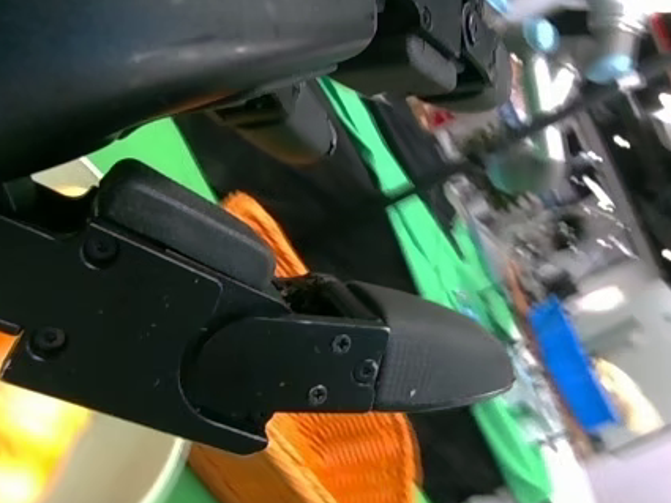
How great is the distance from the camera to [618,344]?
5.119ft

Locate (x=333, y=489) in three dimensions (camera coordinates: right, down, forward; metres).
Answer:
(0.000, 0.208, 0.555)

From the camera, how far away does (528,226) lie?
242.65 inches

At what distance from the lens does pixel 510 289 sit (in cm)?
140.2

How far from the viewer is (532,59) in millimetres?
1407

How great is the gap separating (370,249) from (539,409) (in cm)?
46.5

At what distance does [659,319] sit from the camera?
155.6 cm

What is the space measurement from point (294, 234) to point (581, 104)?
47.2 cm

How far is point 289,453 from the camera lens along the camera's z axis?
393mm

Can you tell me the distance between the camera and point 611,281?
19.919ft

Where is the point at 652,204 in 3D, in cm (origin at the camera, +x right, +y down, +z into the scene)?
(309.2, -45.6, 576.0)

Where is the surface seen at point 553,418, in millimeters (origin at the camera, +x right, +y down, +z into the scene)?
(419, 322, 1175)

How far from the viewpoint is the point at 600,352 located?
156.7cm

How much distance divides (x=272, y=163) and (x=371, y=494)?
54.6 centimetres

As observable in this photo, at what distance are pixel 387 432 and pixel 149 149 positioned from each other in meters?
0.34

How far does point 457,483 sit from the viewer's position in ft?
3.69

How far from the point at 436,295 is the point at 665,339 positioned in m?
0.83

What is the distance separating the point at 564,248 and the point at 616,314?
15.606ft
